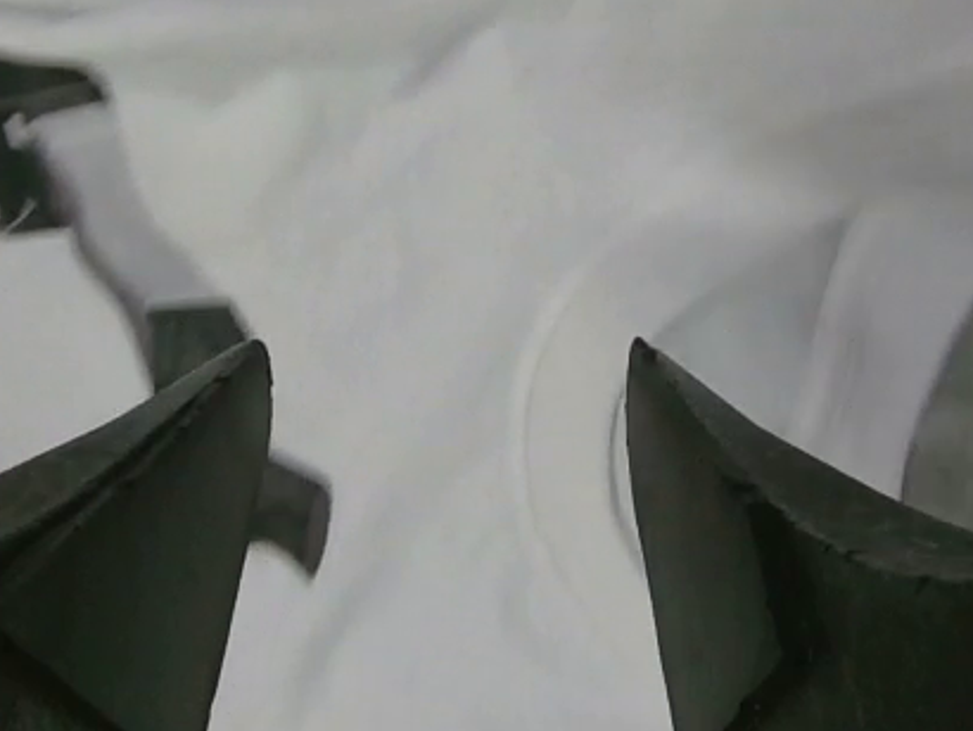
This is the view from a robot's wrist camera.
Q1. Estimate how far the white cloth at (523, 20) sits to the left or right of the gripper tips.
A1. The lateral offset of the white cloth at (523, 20) from the gripper fingertips is 1.5 cm to the right.

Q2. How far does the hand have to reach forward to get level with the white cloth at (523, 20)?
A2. In the pointing direction, the distance still to close between the jaws and the white cloth at (523, 20) is 8.8 cm.

